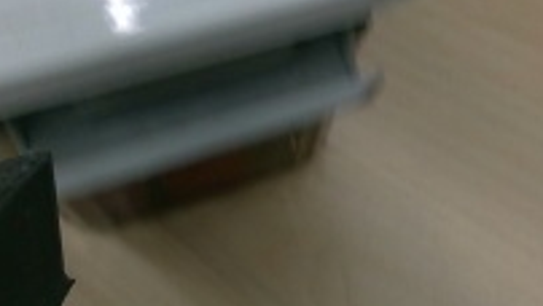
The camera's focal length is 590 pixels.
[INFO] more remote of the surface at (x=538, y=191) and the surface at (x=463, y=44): the surface at (x=463, y=44)
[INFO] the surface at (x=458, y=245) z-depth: 9.4 inches
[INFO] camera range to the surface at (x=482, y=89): 11.0 inches
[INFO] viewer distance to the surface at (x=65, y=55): 4.9 inches
